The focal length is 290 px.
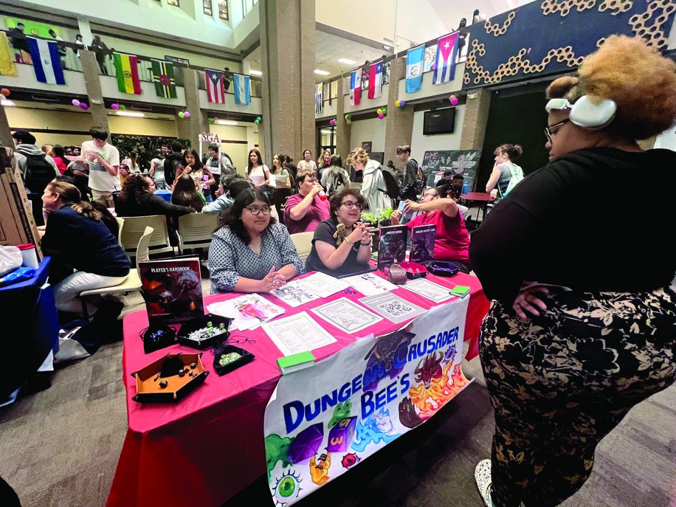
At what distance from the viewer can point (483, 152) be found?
740 centimetres

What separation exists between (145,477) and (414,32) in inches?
539

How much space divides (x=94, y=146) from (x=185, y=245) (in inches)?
84.5

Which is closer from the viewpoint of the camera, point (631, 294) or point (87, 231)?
point (631, 294)

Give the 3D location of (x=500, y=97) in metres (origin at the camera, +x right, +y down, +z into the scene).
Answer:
(3.75, -3.60, 6.79)

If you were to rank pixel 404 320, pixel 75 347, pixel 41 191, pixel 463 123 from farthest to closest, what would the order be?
1. pixel 463 123
2. pixel 41 191
3. pixel 75 347
4. pixel 404 320

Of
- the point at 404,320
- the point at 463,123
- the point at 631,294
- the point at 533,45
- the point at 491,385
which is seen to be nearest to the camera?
the point at 631,294

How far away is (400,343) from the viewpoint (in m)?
1.35

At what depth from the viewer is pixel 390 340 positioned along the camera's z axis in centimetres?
130

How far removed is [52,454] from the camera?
152 centimetres

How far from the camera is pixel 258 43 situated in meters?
10.8

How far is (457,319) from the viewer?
1653mm

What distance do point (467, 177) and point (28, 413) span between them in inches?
318

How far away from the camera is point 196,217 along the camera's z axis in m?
3.86

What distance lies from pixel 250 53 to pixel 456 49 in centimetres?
881

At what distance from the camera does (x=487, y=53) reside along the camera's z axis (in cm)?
627

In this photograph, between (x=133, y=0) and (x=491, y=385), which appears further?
(x=133, y=0)

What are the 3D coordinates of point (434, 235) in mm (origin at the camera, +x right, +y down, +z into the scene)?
(679, -130, 2078)

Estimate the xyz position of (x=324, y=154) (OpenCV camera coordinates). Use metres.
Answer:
(-0.45, -3.23, 9.55)

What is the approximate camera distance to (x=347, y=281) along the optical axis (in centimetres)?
179

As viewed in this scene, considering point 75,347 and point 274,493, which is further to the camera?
point 75,347

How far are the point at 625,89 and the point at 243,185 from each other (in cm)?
290

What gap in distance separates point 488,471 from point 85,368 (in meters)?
2.70
